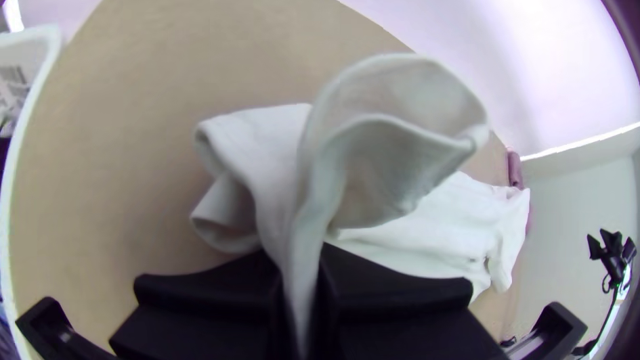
Camera-to-point column 168, row 198 range?
Options: 2.7 centimeters | 10.8 centimeters | 5.4 centimeters | 1.3 centimeters
Answer:
10.8 centimeters
Estimate the camera's range to point column 465, row 26.
Options: 27.7 centimeters | 15.5 centimeters
Answer:
27.7 centimeters
Given point column 198, row 56 and point column 368, row 29, return the one farther from the camera.
Options: point column 368, row 29 | point column 198, row 56
Answer:
point column 368, row 29
Which one is farther, camera-wise: point column 183, row 221 or point column 338, row 19?
Options: point column 183, row 221 | point column 338, row 19
Answer:
point column 338, row 19
Say how far point column 271, row 73 is from point column 465, row 26.
Options: 59.2 centimeters | 36.5 centimeters | 22.5 centimeters
Answer:
36.5 centimeters
How far is point column 271, row 73 from me, looking through this camera?
Options: 15.9 centimeters | 22.8 centimeters
Answer:
15.9 centimeters
What is the Euclidean distance between point column 198, row 56 and point column 338, row 19?
Options: 9.7 centimeters | 16.7 centimeters | 28.6 centimeters
Answer:
16.7 centimeters
